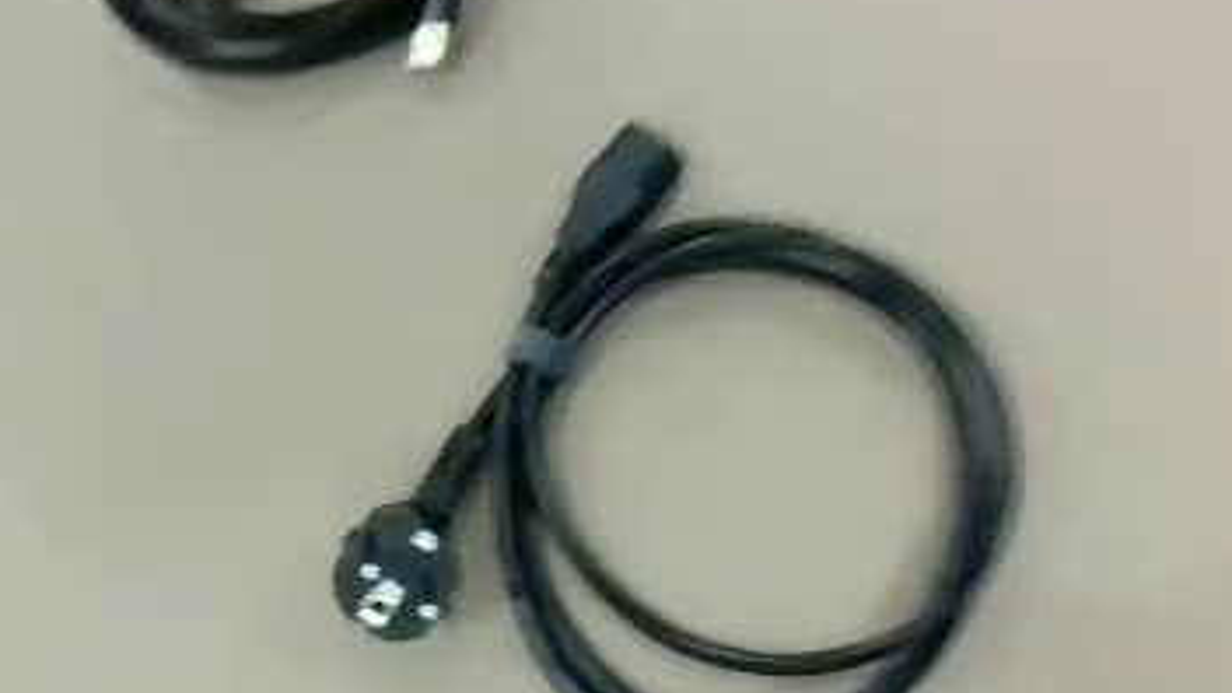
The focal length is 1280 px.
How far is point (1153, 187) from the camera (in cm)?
35.8
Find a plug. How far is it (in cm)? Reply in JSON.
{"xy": [397, 565], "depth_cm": 34.9}
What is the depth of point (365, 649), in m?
0.389
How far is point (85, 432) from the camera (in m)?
0.415
